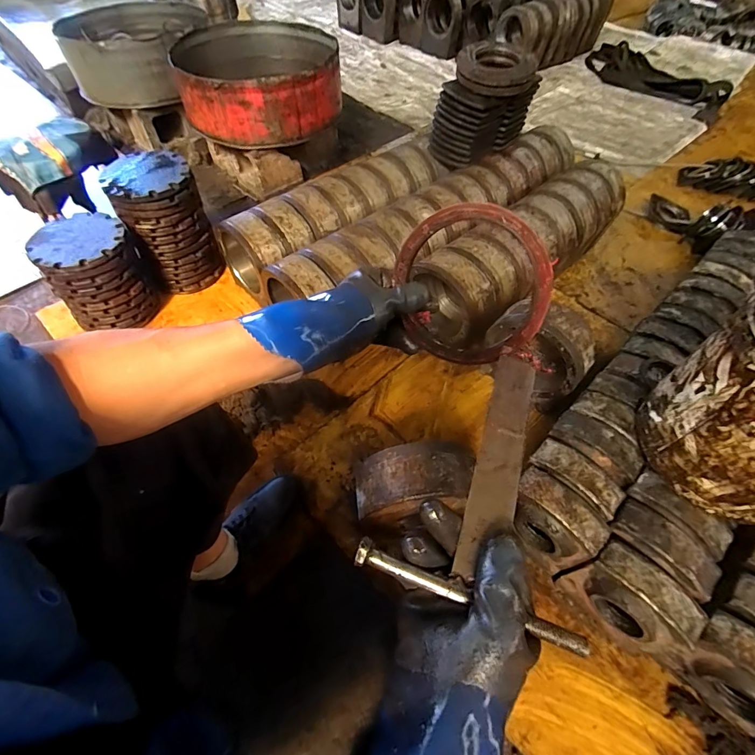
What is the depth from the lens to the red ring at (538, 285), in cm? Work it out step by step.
Opposite edges: (473, 203), (473, 365)
Actual size parallel to the image plane ≈ 16.3 cm
Size in the image = 365 − 203 = 162 px
Focal length ≈ 400 px
Distance from the camera = focal length × actual size / size in the image = 400 × 16.3 / 162 = 40.2 cm
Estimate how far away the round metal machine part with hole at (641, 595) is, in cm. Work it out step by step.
Opposite edges: (590, 563), (692, 648)
Actual size parallel to the image plane ≈ 22.8 cm
Size in the image = √((692 − 590)² + (648 − 563)²) = 133 px
Distance from the camera = focal length × actual size / size in the image = 400 × 22.8 / 133 = 68.6 cm
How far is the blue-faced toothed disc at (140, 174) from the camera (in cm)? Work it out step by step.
Opposite edges: (100, 184), (188, 164)
Actual size parallel to the image plane ≈ 23.7 cm
Size in the image = √((188 − 100)² + (184 − 164)²) = 90 px
Distance from the camera = focal length × actual size / size in the image = 400 × 23.7 / 90 = 105.3 cm
